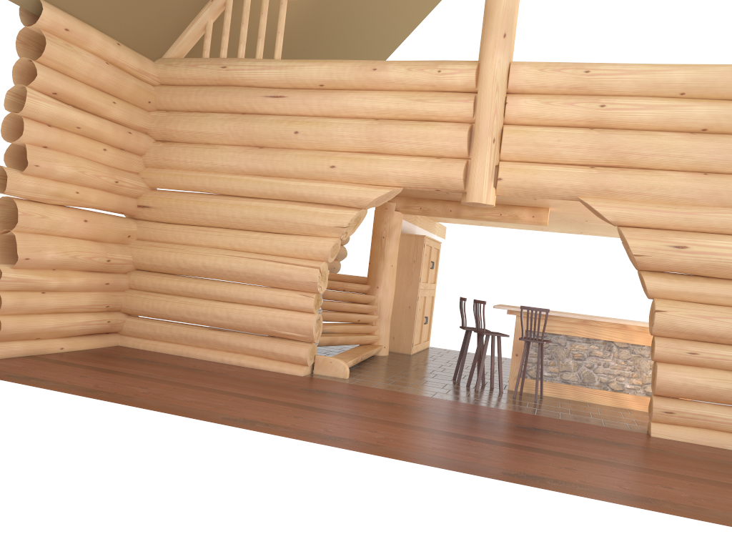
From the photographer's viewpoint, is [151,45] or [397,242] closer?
[151,45]

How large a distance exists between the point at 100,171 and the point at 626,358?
7984mm

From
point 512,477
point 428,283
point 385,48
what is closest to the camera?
point 512,477

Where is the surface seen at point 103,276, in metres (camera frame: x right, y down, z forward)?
(-3.83, 0.03, 9.25)

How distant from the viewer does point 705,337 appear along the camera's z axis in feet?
24.5

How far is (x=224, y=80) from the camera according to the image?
9.48m

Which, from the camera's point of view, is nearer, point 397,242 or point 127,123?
point 127,123

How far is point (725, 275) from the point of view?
7470 millimetres

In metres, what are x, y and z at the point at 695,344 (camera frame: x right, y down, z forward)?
(3.90, 0.82, 7.50)

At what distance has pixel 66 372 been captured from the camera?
7.33 meters

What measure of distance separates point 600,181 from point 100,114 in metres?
6.73

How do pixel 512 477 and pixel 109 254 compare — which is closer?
pixel 512 477

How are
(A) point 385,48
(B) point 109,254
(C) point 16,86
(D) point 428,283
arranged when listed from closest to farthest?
(C) point 16,86
(B) point 109,254
(D) point 428,283
(A) point 385,48

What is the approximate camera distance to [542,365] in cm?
919

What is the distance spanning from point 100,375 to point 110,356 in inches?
54.5

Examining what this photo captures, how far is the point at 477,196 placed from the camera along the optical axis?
815 cm

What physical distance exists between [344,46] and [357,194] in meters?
5.88

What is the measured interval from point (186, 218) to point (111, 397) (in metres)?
3.81

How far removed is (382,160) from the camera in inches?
341

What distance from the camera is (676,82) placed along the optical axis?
764 cm

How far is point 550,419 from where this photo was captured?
7.77 metres

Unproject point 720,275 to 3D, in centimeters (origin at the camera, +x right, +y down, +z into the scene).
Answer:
(419, 1, 750)

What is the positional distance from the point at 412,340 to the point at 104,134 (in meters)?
6.83
